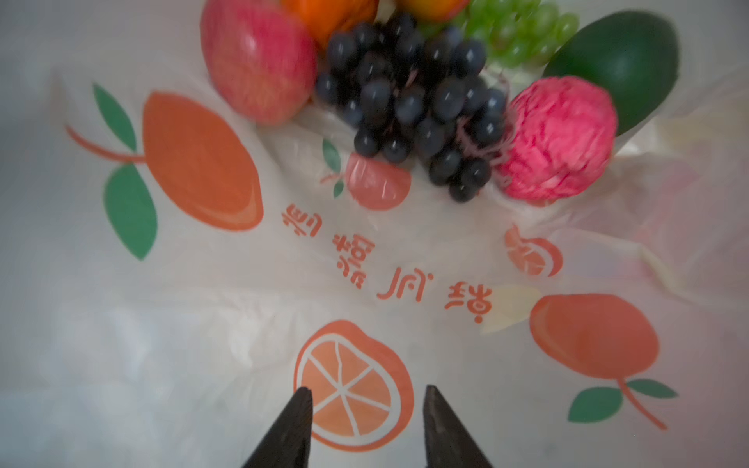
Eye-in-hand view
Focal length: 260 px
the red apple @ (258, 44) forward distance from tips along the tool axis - 0.107 metres
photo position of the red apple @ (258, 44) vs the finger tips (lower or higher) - higher
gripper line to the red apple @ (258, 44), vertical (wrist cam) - up 0.115 metres
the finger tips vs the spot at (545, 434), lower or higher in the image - higher
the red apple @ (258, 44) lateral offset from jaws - left 0.058 metres
